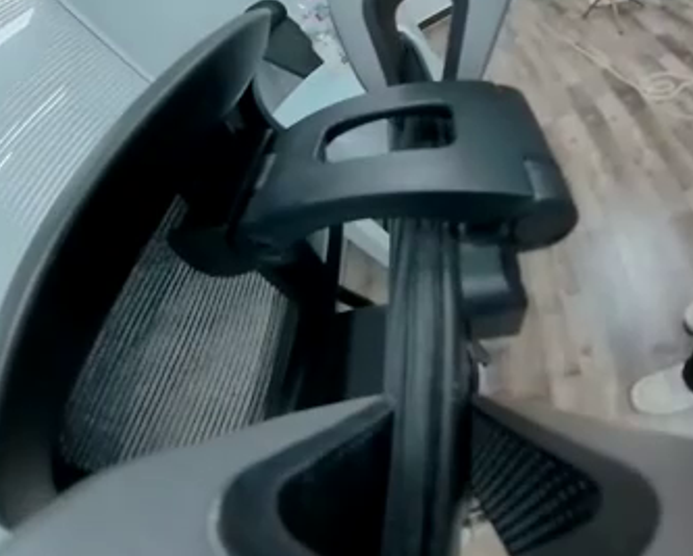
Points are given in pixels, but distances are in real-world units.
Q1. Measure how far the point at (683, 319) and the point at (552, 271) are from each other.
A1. 0.519 m

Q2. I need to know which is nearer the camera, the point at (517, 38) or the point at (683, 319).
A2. the point at (683, 319)

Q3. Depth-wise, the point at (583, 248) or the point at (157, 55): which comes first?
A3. the point at (583, 248)

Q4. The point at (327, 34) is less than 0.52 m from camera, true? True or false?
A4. false

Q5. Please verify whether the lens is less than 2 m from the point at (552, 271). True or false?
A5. true

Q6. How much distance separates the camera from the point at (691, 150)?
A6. 0.755 m

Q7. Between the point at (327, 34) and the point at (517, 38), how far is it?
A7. 1.870 m

